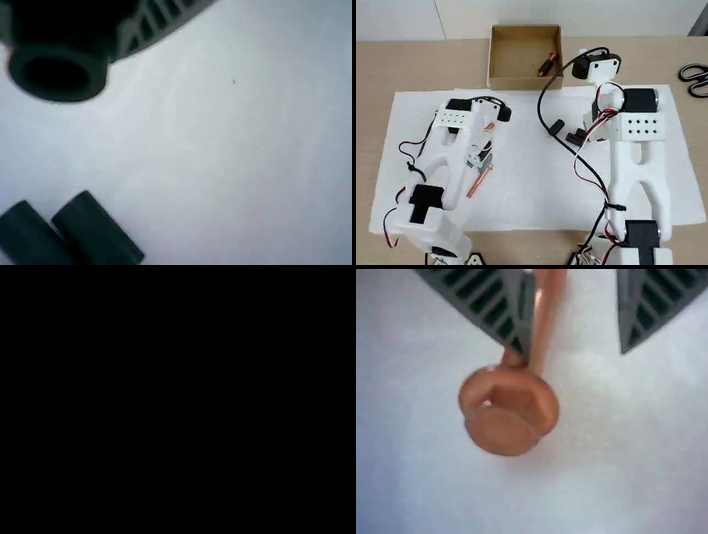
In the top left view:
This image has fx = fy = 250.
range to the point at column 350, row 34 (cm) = 23
